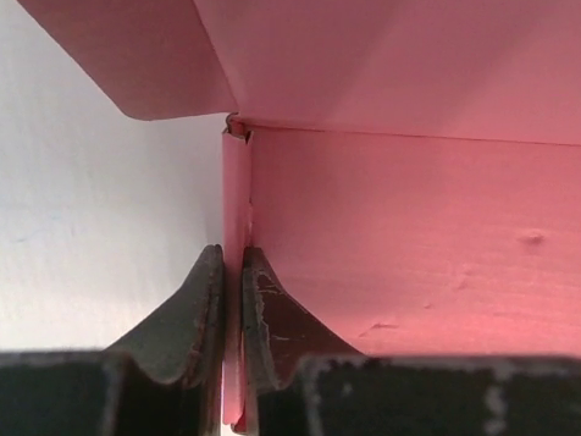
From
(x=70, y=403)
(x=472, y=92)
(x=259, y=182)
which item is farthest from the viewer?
(x=259, y=182)

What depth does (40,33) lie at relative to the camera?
0.459 ft

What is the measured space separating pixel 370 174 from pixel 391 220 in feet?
0.05

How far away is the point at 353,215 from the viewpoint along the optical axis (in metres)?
0.14

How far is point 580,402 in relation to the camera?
0.111ft

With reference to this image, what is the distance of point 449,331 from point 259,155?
72 millimetres

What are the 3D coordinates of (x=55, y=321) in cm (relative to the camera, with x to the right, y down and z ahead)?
(-7.9, 3.5, 17.1)

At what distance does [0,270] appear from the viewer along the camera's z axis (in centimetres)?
16.7

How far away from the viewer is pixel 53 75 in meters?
0.14

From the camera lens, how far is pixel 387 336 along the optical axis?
153mm

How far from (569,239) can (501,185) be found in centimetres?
2.2

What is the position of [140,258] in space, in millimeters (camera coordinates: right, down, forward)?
(-46, 12, 159)

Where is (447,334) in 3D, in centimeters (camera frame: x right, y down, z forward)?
(4.3, 3.2, 15.1)

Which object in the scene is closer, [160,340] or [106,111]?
[160,340]

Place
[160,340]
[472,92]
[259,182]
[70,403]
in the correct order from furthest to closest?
[259,182], [472,92], [160,340], [70,403]

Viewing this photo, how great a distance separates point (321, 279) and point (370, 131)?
0.04m

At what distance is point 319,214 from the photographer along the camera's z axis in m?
0.14

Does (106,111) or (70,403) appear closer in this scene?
(70,403)

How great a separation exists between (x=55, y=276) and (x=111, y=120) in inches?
2.24

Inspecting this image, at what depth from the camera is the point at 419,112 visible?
4.89 inches

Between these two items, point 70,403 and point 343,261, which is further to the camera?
point 343,261

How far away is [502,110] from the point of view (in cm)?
12.1

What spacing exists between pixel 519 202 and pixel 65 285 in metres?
0.14
